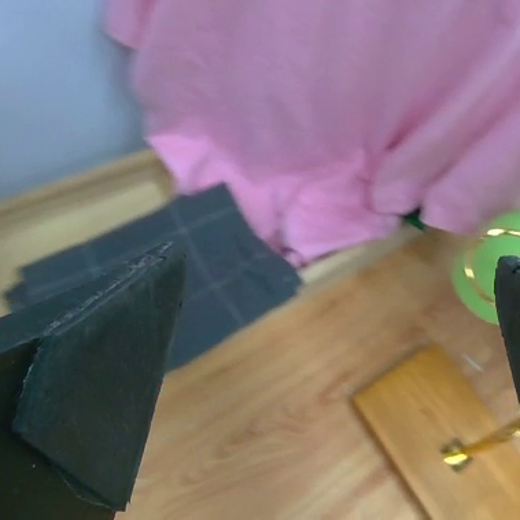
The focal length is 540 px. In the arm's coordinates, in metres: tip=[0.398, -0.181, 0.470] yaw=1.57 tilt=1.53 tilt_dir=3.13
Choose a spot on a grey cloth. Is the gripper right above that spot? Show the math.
Grey cloth: at (238, 279)
Where the gripper would land: (240, 498)
Error right in the image: about -0.032 m
Error up in the image: about 0.187 m
Image right, in the arm's axes = (cos(yaw), sin(yaw)) = (cos(1.57), sin(1.57)) = (0.001, 1.000)
Image up, in the arm's axes = (-sin(yaw), cos(yaw)) = (-1.000, 0.001)
Move = error right * image right + error up * image up = -0.032 * (0.001, 1.000) + 0.187 * (-1.000, 0.001) = (-0.187, -0.032) m
Target = tip + move = (0.398, -0.181) + (-0.187, -0.032) = (0.211, -0.213) m
Distance to move = sqrt((-0.187)^2 + (-0.032)^2) = 0.190 m
Lined up (within 0.02 m)? 0.190 >= 0.02, so no
